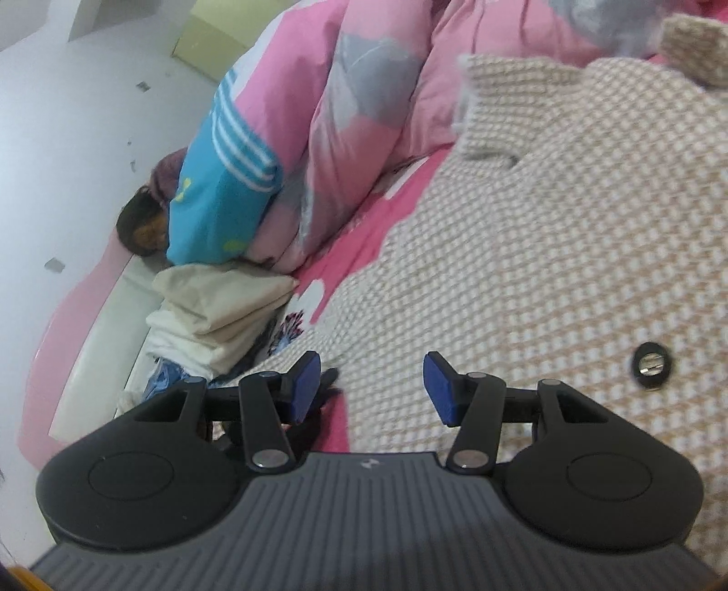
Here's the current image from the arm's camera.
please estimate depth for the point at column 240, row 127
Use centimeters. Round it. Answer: 50
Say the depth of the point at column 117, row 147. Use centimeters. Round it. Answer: 119
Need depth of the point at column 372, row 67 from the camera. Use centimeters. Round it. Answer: 46
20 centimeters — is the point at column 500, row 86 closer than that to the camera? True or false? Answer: False.
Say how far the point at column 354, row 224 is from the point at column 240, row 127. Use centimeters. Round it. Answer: 27
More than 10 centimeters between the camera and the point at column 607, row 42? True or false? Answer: True.
